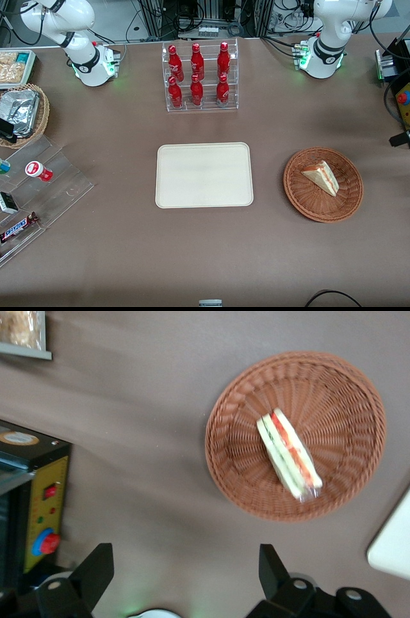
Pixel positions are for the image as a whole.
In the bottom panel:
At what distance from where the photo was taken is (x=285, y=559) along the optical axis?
1.828 feet

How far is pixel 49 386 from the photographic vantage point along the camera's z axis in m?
0.471

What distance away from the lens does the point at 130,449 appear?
0.501 m

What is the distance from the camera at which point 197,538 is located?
0.557 meters

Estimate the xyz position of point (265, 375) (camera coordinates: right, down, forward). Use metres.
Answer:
(0.096, -0.151, 0.404)

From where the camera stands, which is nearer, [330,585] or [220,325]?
[220,325]

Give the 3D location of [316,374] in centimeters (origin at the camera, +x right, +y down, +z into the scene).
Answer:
(17.8, -15.2, 40.0)

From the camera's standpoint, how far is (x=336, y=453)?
45.6 cm

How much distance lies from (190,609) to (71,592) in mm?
612

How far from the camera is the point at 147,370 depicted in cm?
44.8

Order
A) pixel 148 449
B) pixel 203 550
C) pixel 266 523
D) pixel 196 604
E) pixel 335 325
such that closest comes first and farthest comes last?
1. pixel 335 325
2. pixel 148 449
3. pixel 266 523
4. pixel 203 550
5. pixel 196 604

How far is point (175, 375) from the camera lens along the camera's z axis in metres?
0.447

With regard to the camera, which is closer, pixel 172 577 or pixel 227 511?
pixel 227 511

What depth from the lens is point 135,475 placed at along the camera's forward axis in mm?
518

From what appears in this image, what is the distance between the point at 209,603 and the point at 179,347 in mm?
581

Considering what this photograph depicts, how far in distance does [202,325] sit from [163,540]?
44.4cm

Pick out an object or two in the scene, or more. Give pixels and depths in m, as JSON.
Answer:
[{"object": "sandwich", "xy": [290, 454], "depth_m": 0.388}, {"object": "round reddish-brown basket", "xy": [230, 472], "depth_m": 0.476}, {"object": "red button", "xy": [51, 491], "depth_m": 0.478}, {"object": "cream-white tray", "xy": [393, 548], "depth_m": 0.522}]

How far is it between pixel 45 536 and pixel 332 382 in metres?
0.608
